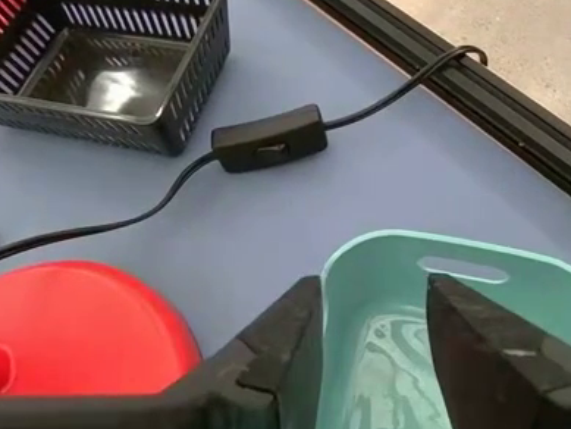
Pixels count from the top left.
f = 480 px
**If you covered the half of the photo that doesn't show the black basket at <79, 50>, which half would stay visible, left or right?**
left

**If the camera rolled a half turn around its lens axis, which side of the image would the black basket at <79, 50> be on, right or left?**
right

